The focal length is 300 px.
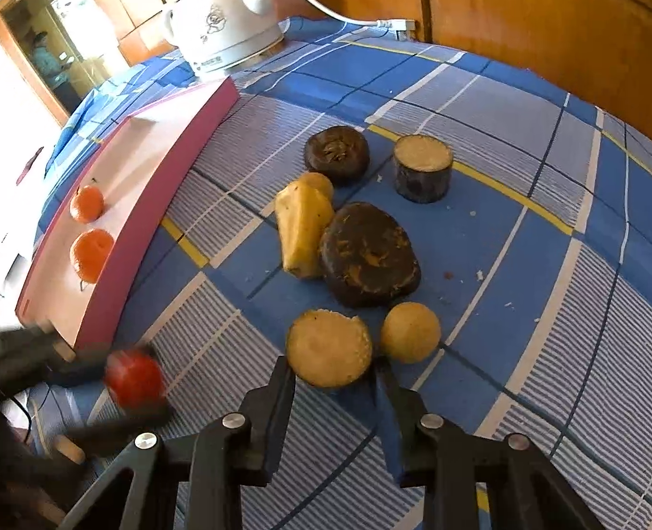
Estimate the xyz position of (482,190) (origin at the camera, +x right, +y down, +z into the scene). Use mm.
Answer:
(97, -48, 161)

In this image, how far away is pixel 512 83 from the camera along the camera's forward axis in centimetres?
21.2

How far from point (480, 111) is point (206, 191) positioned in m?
0.228

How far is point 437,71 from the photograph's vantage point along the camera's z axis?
239mm

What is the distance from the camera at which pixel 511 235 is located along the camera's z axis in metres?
0.143

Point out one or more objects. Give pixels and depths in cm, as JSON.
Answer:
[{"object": "dark slab", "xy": [370, 255], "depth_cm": 12.8}, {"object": "tray", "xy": [155, 180], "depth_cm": 18.8}, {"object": "cut round", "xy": [329, 349], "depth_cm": 10.7}, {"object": "cloth", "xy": [555, 286], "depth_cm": 12.3}]

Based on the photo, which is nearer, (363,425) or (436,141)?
(363,425)

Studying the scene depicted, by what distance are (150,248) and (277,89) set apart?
0.655 feet

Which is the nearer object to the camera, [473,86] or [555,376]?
[555,376]

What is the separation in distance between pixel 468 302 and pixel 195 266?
0.159 metres

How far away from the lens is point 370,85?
0.240 metres

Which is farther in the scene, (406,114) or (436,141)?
(406,114)

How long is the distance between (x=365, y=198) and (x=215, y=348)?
0.399 feet

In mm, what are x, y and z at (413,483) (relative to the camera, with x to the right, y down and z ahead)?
(23, 57, 60)

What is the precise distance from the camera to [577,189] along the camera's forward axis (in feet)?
0.477

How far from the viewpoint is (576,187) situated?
146 mm

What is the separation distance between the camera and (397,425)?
0.250ft

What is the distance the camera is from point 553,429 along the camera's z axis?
0.090 metres
